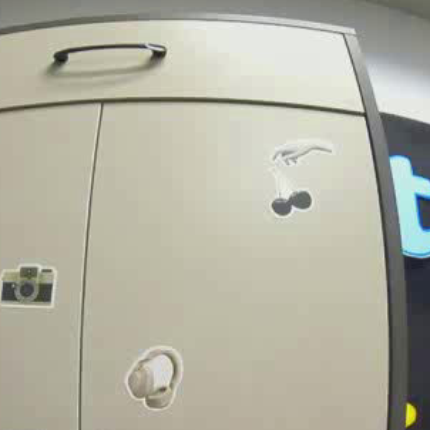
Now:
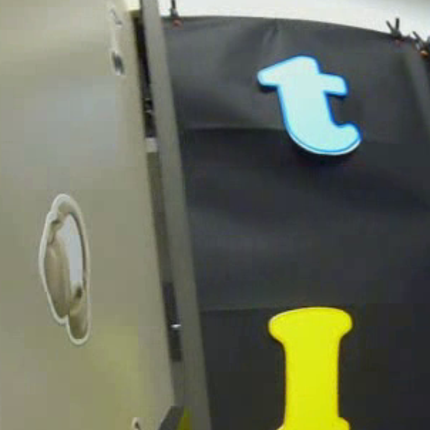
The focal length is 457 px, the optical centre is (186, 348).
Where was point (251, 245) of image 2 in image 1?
hidden
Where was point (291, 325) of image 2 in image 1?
hidden
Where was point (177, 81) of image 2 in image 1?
hidden
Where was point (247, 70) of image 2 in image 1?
hidden
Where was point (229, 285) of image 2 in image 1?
hidden
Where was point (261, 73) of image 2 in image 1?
hidden
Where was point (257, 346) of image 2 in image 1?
hidden
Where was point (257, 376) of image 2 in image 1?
out of view
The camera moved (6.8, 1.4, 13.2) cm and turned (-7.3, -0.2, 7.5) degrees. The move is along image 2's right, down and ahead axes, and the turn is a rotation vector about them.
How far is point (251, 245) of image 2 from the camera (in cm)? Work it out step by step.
Match in image 1: hidden, so can't triangulate
Depth by eye ≈ 80.3 cm
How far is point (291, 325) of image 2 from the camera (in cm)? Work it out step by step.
Match in image 1: hidden, so can't triangulate
Depth by eye ≈ 81.1 cm
